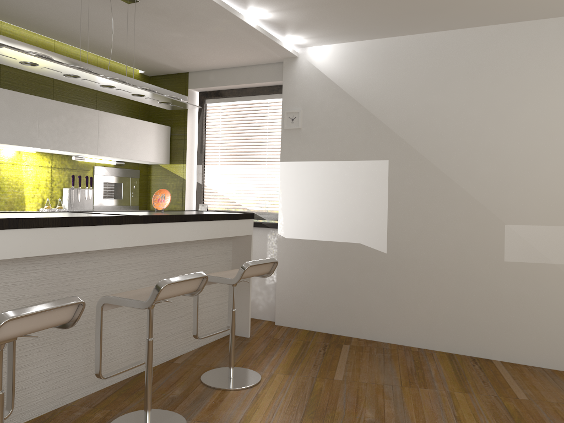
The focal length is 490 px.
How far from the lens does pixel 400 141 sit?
14.3 ft

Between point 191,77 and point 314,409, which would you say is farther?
point 191,77

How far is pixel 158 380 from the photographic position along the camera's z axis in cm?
335

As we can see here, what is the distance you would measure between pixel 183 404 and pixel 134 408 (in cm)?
29

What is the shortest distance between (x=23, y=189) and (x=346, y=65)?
314 centimetres

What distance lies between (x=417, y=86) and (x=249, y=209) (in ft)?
7.18

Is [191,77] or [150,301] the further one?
[191,77]

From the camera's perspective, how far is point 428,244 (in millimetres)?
4253

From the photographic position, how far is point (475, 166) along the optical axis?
13.4 feet

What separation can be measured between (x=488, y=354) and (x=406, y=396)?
122cm

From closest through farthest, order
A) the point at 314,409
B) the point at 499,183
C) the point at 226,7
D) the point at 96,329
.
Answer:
1. the point at 96,329
2. the point at 314,409
3. the point at 226,7
4. the point at 499,183

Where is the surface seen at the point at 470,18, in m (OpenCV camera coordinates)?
(1.50, -1.54, 3.89)

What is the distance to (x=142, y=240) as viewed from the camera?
3.16m

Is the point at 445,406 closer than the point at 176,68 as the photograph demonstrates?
Yes

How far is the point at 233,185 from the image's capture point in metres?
5.50

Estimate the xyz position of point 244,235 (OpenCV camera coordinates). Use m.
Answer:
(-0.34, 0.22, 4.45)

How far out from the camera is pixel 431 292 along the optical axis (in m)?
4.24

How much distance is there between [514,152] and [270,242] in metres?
2.42

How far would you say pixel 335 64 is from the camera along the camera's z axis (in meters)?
4.62

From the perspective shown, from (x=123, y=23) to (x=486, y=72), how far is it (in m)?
3.01

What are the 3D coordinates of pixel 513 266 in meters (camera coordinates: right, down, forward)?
(1.87, 0.44, 3.95)

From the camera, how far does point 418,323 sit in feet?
14.1

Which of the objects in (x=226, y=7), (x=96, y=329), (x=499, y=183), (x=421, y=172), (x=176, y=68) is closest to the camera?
(x=96, y=329)
